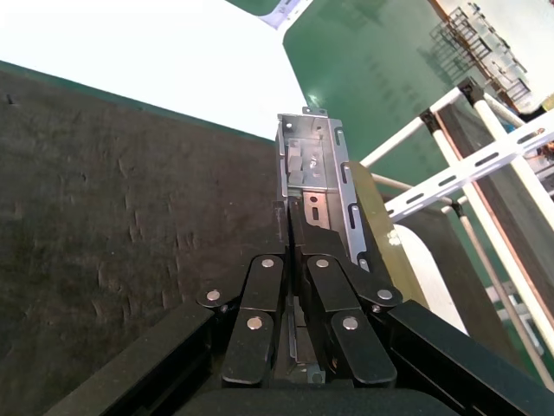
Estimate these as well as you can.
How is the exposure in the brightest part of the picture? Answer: Overexposed, washed out to white
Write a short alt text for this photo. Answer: A black robotic gripper reaches toward a slotted metal part beside a dark work surface, with a green floor beyond.
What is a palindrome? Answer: A palindrome is a word or phrase that reads the same forwards and backwards, such as "level".
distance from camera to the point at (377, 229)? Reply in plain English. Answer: 35.6 centimeters, roughly.
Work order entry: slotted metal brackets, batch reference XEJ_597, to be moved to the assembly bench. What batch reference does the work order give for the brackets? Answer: XEJ_597
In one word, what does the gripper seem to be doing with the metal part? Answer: Grasping
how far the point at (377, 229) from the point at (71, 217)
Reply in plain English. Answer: It comes to 25.9 centimeters.
